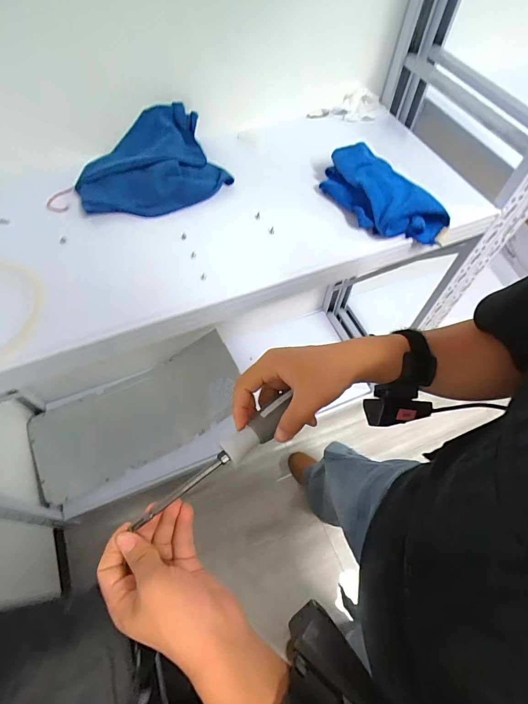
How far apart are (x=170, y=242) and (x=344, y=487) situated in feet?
1.836

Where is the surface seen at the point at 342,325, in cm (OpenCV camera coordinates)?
(33.1, -11.3, 153.6)

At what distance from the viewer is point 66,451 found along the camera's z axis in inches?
43.58

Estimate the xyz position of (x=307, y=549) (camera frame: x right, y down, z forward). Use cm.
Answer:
(13.6, 62.2, 114.2)

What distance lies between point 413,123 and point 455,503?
893 mm

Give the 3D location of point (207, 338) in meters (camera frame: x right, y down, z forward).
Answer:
(-0.194, -0.048, 1.242)

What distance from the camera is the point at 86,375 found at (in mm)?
1233

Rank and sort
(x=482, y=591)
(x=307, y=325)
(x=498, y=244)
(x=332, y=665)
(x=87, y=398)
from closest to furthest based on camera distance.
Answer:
1. (x=482, y=591)
2. (x=332, y=665)
3. (x=498, y=244)
4. (x=87, y=398)
5. (x=307, y=325)

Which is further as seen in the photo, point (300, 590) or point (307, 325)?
point (307, 325)

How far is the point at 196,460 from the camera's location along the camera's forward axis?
115.9 centimetres

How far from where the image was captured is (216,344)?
124.1cm

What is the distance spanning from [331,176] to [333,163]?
0.029m

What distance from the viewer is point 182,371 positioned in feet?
4.084

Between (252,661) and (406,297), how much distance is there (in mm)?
1467

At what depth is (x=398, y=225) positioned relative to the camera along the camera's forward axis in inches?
22.81

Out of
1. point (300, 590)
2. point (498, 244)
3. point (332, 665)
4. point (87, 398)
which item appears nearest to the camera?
point (332, 665)

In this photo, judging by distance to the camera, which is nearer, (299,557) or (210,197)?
(210,197)

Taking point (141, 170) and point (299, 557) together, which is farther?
point (299, 557)

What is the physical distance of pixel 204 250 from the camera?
573 millimetres

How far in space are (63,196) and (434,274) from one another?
4.304 ft

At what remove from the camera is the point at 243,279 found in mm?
546

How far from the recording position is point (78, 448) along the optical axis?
1.122 metres

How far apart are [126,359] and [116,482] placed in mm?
397
